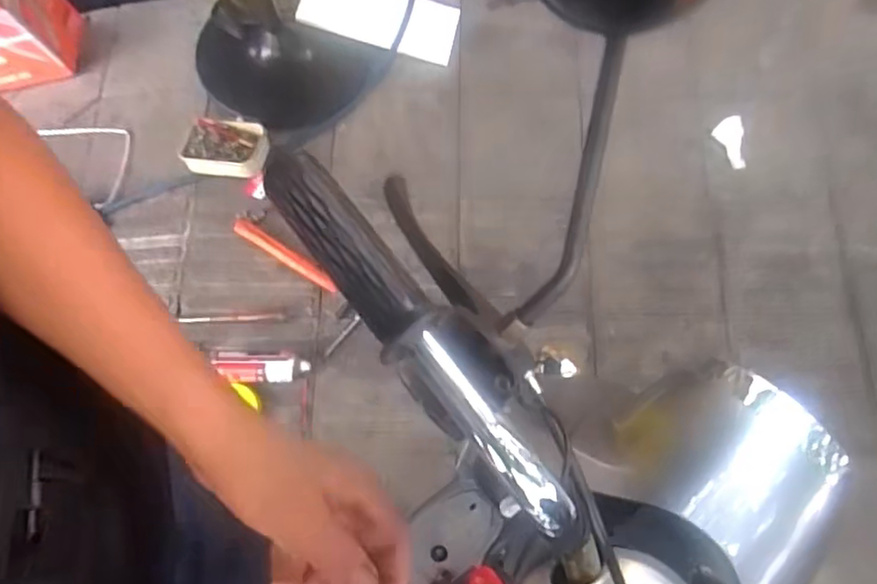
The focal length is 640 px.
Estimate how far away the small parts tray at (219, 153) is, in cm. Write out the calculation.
Edge pixels: (183, 144), (268, 152)
True size ~ 19.5 cm
Apparent size = sqrt((268 - 183)**2 + (152 - 144)**2) = 85 px
Distance from the camera = focal length * true size / apparent size = 640 * 19.5 / 85 = 146.8 cm
